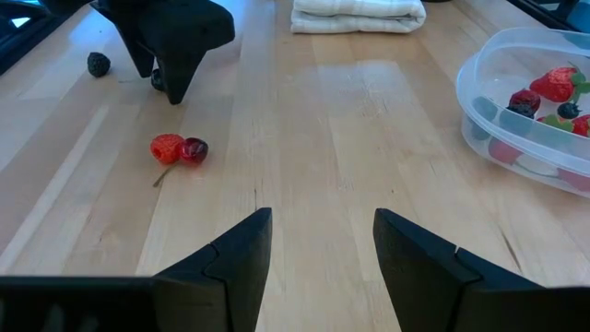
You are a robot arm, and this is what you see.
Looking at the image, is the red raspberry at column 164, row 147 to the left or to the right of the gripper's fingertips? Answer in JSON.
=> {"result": "left"}
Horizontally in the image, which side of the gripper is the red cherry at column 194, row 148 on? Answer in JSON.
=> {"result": "left"}
